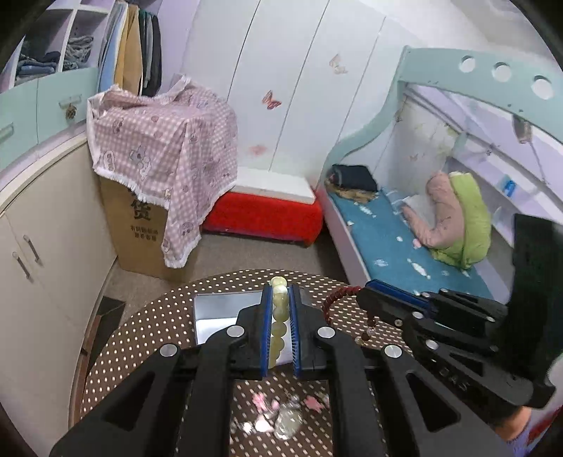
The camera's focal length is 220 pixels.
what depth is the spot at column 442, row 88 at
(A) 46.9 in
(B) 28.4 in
(B)
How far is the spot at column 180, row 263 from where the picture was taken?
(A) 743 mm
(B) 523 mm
(A)
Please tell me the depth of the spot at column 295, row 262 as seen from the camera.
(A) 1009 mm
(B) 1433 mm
(B)
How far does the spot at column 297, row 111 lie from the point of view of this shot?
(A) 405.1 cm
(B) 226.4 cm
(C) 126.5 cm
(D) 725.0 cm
(C)
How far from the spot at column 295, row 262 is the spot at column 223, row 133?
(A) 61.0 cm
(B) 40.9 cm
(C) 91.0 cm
(C)
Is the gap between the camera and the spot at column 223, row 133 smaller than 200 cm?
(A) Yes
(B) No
(A)
